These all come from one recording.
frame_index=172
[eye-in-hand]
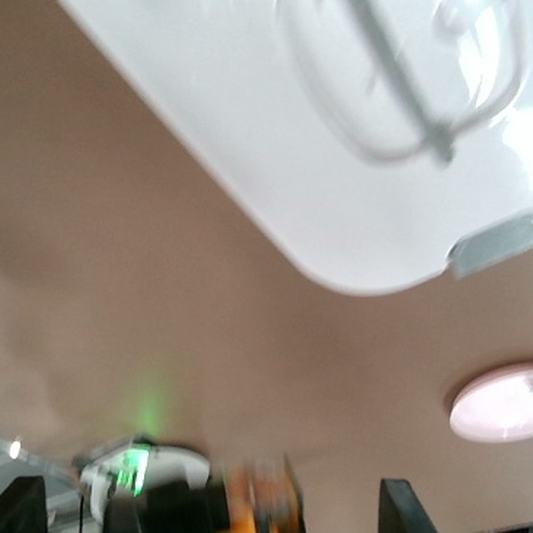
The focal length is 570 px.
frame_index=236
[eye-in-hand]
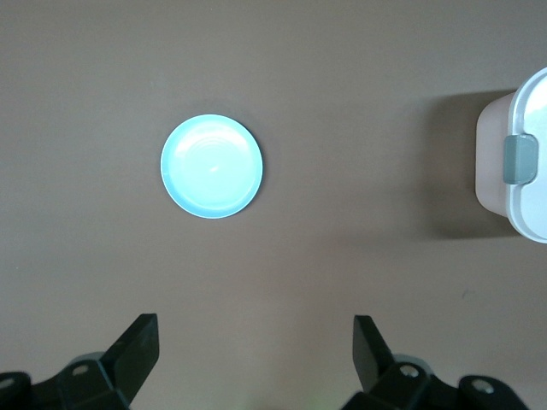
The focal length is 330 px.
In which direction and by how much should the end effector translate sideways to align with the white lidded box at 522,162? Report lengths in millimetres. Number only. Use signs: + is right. +330
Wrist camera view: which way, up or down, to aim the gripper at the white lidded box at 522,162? up
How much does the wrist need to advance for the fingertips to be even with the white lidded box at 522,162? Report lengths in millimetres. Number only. 275
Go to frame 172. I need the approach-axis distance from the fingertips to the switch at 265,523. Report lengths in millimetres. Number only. 166
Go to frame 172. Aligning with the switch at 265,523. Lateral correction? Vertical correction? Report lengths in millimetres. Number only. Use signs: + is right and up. +21, -89
